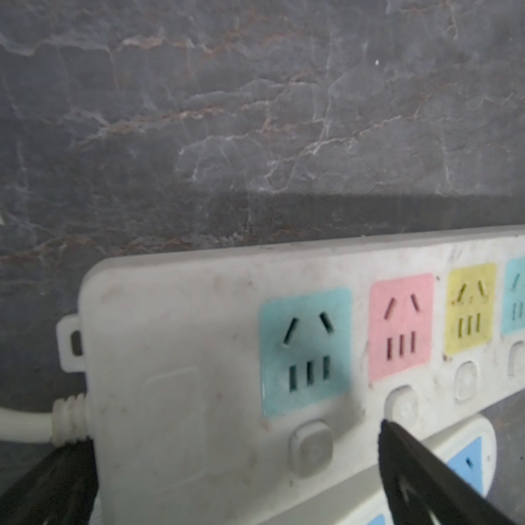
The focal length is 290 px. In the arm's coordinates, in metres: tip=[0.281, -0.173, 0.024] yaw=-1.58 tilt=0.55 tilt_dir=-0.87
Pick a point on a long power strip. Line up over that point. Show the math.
Long power strip: pixel (250, 358)
Where the gripper would land: (240, 436)
Gap right in the picture ~ -0.001 m
Gap up in the picture ~ 0.029 m
Picture right, in the arm's axes = (cos(yaw), sin(yaw)) = (cos(-1.58), sin(-1.58)) = (-0.009, -1.000)
Picture up, in the arm's axes = (-sin(yaw), cos(yaw)) = (1.000, -0.009)
Move = gap right * picture right + gap up * picture up = -0.001 * (-0.009, -1.000) + 0.029 * (1.000, -0.009) = (0.029, 0.001) m
Goal = tip + move = (0.281, -0.173) + (0.029, 0.001) = (0.310, -0.172) m
Length of the move = sqrt(0.029**2 + 0.001**2) = 0.029 m
Lined up before the move (within 0.02 m)? 0.029 >= 0.02, so no
